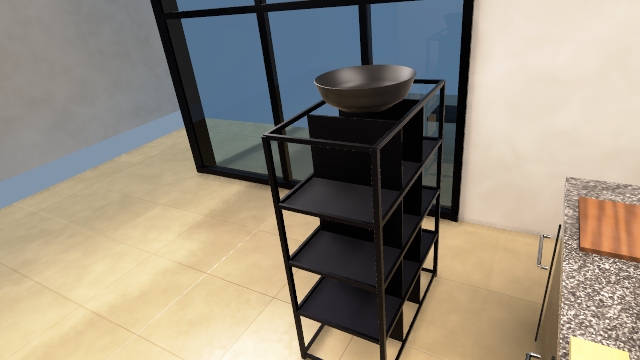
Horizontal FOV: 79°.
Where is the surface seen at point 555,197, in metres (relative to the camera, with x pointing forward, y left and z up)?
(2.634, -1.598, -0.119)

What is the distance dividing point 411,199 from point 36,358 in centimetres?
235.6

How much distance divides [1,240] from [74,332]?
1793mm

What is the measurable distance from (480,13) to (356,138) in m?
1.37

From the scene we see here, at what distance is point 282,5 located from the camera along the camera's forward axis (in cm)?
297.5

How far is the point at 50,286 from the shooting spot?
2867 mm

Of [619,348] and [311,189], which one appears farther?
[311,189]

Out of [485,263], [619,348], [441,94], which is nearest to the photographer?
[619,348]

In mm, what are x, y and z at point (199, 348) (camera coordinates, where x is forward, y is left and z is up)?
(2225, 690, -965)

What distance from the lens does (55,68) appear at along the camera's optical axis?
5138 mm

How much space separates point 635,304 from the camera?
1114 mm

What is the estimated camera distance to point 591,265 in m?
1.27

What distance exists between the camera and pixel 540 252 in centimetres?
172.3

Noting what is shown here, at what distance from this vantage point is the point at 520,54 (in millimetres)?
2364

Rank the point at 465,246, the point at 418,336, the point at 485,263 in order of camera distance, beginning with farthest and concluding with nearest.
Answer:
the point at 465,246, the point at 485,263, the point at 418,336

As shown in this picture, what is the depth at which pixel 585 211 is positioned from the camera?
149.9 cm

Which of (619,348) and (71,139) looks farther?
(71,139)

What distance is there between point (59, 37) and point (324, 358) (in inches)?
213.13

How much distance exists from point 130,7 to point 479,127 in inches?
220.46

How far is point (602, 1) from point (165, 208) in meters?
3.65

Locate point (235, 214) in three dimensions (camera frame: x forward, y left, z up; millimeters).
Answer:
(3519, 766, -313)

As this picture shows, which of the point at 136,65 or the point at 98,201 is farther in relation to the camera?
the point at 136,65

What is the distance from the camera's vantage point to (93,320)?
251.0 centimetres
